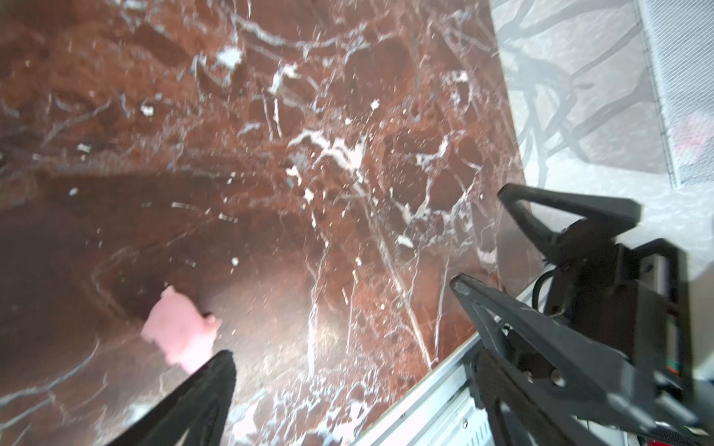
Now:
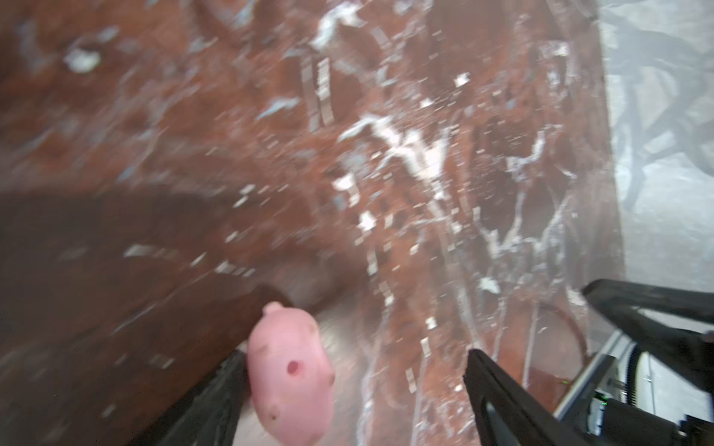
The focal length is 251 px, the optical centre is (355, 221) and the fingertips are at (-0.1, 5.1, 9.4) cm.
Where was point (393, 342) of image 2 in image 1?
[330, 270]
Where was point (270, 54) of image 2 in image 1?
[243, 99]
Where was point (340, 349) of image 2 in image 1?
[294, 270]
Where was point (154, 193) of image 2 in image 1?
[184, 175]
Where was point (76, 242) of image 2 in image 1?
[147, 199]
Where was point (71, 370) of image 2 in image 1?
[148, 261]
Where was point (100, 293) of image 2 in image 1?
[159, 224]
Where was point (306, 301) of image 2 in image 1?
[271, 239]
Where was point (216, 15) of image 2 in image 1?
[213, 80]
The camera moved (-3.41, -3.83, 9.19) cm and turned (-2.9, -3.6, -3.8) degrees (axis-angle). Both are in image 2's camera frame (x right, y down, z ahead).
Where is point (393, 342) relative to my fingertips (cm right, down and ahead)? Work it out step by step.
Match in image 1: (330, 270)
Lens distortion: small
Corrected for the turn = (330, 270) rotated by (2.9, 3.6, 3.8) degrees = (343, 256)
Shift in y = 256 − 342 = -86 px
Pixels from centre = 256 − 221 = 35 px
Depth = (focal length × move down − pixels from centre × move ahead) / shift = (251 × (-3.83) − 35 × 9.19) / (-86) = (-961.33 − 321.65) / (-86) = -1282.98 / (-86) = 14.9 cm
Right of the camera ≈ 2.2 cm
Down from the camera ≈ 6.7 cm
From the fingertips = (right, down, depth) − fingertips = (2.2, 6.7, 14.9) − (-0.1, 5.1, 9.4) = (2.3, 1.6, 5.5) cm
Would the fingertips close on that exact spot? no
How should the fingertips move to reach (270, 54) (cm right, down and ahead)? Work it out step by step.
Match in image 1: (243, 99)
Lens distortion: small, but non-square pixels can throw off triangulation
Depth ≈ 12.1 cm
Right of the camera ≈ -4.1 cm
Down from the camera ≈ -7.6 cm
From the fingertips = (right, down, depth) − fingertips = (-4.1, -7.6, 12.1) − (-0.1, 5.1, 9.4) = (-4.0, -12.7, 2.7) cm
Would the fingertips close on that exact spot? no
